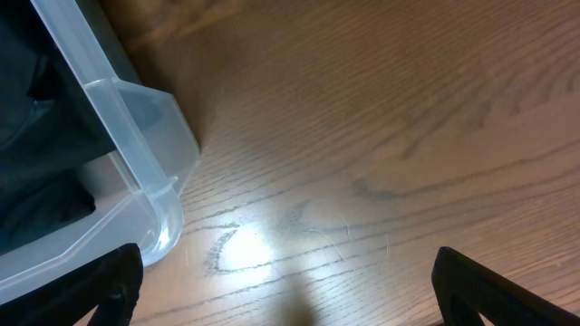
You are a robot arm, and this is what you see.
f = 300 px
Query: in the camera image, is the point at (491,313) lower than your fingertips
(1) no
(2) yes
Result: 2
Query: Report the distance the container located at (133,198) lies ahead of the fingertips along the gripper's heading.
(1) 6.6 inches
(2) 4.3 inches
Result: 1
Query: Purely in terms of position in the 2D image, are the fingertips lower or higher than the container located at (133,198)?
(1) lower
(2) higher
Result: 1
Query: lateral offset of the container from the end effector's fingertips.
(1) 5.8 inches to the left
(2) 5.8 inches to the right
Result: 1
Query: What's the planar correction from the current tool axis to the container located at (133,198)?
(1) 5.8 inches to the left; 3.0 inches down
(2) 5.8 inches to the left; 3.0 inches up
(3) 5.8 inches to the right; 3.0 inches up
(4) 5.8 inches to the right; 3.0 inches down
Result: 1
